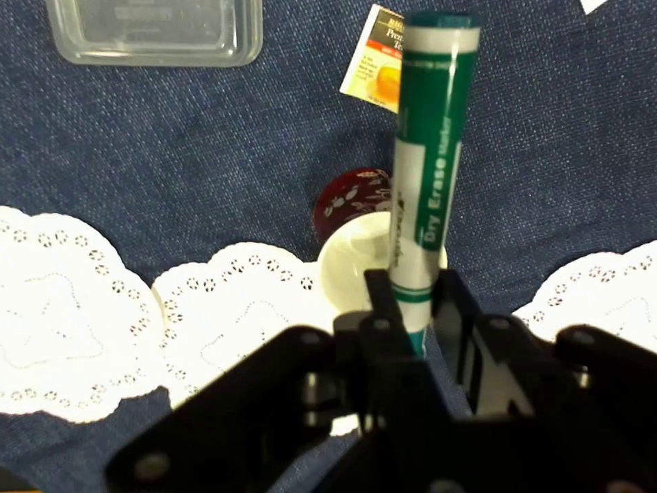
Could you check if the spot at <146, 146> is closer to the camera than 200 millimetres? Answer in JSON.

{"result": false}

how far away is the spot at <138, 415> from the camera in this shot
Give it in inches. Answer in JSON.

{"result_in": 20.8}

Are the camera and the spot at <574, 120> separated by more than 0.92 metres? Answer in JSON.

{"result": false}

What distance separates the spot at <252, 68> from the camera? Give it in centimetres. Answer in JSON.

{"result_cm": 36.9}

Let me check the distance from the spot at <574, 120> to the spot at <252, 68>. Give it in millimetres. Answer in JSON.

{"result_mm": 256}

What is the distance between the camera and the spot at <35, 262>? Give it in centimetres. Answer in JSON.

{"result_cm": 43.4}

